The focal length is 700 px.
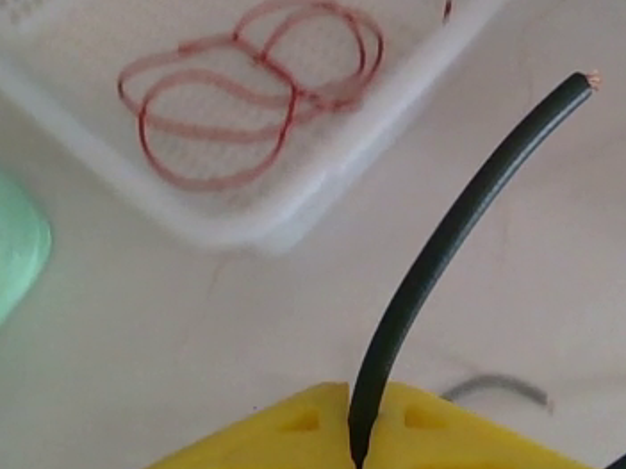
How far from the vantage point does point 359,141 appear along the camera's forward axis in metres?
0.297

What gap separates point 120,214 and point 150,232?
0.081ft

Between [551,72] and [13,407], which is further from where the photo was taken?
[551,72]

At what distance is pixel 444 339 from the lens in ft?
1.180

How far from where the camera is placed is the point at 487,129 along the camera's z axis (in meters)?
0.412

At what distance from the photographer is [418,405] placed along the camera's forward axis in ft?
0.284

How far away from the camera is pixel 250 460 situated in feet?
0.246

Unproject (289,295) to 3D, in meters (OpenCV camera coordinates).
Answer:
(-0.012, 0.032, 0.385)

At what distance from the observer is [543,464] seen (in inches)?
2.79

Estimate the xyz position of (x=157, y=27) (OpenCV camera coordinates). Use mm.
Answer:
(-109, -146, 488)

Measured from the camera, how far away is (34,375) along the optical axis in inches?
15.37

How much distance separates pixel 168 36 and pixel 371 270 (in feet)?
0.748

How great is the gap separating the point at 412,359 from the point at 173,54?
260mm

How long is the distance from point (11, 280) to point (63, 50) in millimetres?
185

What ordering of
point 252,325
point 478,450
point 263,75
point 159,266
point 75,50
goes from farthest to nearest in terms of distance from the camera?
point 75,50 > point 263,75 > point 159,266 > point 252,325 > point 478,450

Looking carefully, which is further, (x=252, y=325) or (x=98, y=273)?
(x=98, y=273)

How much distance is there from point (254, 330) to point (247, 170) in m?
0.098

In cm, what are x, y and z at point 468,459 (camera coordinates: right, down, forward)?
(1.6, 2.3, 7.3)

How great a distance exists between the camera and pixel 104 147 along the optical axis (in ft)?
1.056

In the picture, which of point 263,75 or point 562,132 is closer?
point 562,132

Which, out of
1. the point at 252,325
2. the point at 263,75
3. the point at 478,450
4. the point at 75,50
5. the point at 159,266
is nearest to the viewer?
the point at 478,450

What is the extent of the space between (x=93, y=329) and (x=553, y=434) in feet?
0.803

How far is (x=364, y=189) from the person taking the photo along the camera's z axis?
1.334 ft
